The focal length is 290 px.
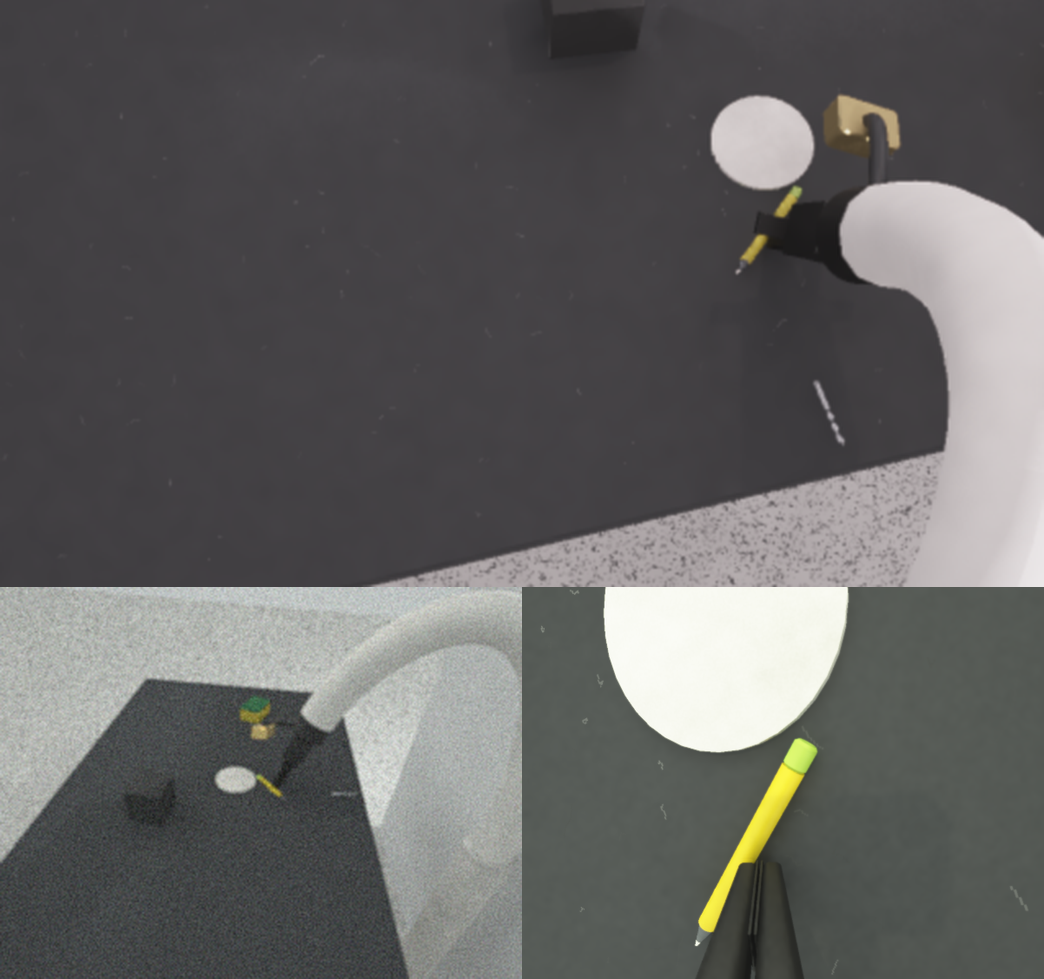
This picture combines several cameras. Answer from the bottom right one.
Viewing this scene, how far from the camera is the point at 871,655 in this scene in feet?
0.284

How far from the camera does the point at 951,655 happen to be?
0.266 ft

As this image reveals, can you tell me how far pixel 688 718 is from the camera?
0.338 feet

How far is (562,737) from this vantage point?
0.127 m

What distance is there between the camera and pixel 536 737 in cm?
13.2

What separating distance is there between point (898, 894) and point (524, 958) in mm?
208

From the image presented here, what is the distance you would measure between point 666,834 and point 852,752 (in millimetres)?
82

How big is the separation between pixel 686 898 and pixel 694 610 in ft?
0.359

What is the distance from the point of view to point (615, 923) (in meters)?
0.137

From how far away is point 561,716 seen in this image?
12.5 cm

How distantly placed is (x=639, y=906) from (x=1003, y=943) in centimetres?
13.9

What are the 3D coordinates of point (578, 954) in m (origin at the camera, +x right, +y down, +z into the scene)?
(-0.107, 0.089, 0.149)

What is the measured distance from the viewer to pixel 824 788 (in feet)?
0.319

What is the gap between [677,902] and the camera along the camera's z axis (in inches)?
4.88

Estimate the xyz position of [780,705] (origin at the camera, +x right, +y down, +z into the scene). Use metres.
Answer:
(-0.001, -0.025, 0.093)

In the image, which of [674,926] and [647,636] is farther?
[674,926]

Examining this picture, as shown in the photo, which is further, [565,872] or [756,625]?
[565,872]

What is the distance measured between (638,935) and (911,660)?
6.18 inches

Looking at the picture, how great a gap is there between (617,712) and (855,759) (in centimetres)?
9.5

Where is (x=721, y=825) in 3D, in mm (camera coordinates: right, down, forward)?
(-24, 16, 111)

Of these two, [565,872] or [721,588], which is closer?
[721,588]
